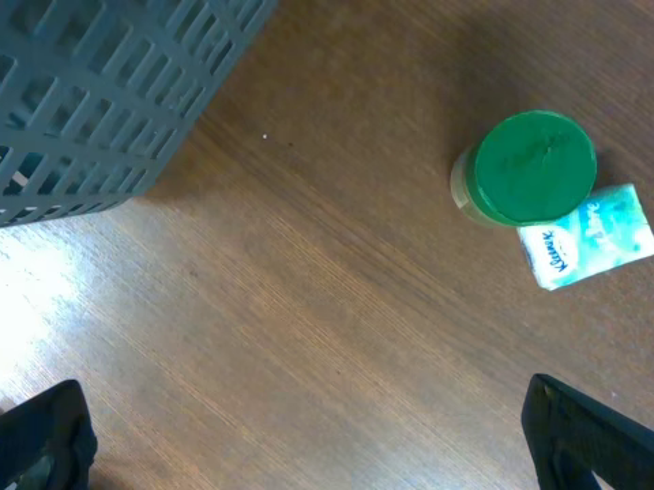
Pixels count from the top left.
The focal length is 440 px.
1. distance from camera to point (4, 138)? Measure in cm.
17.3 cm
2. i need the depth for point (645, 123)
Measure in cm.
32.9 cm
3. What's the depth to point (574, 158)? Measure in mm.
253 mm
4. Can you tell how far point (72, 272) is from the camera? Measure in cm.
38.3 cm
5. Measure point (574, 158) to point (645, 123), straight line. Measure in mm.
126 mm
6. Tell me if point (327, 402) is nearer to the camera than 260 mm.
nope
